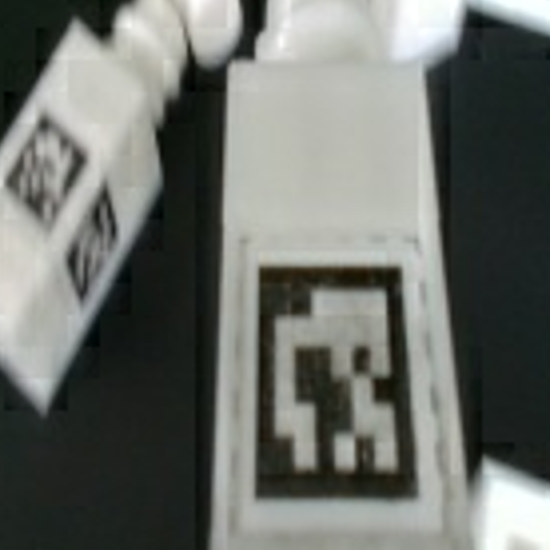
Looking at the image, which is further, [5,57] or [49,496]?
[5,57]

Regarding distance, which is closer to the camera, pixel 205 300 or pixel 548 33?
pixel 205 300

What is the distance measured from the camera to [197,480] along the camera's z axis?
7.98 inches

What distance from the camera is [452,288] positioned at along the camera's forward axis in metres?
0.221

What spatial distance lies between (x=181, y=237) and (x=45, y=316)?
0.166ft

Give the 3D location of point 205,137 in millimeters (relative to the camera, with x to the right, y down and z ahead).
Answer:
(-26, -29, 240)

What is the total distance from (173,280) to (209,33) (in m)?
0.053

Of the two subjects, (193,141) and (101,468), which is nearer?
(101,468)

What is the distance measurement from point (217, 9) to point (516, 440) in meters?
0.134

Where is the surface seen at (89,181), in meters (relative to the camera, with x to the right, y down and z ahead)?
(-0.057, -0.016, 0.199)

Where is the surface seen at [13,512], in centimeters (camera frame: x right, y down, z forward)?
(-8.2, 4.2, 20.0)

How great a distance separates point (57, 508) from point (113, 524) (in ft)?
0.059

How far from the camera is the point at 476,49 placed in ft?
0.826

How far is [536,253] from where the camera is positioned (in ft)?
0.739

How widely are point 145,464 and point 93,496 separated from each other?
1.7cm

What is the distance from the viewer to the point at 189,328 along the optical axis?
0.715ft

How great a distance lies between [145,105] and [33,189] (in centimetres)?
3.8

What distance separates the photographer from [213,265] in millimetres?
225

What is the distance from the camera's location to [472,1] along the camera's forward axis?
0.848 feet

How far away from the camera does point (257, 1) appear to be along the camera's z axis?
25.8cm

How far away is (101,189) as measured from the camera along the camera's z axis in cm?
20.2
